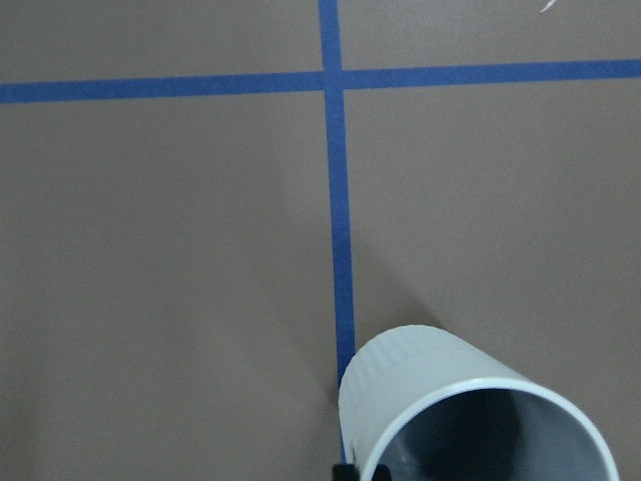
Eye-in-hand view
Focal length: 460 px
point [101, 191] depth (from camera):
238 mm.
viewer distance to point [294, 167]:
243 mm.
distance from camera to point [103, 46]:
236 mm.
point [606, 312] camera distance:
254 mm.
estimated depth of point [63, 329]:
240 mm.
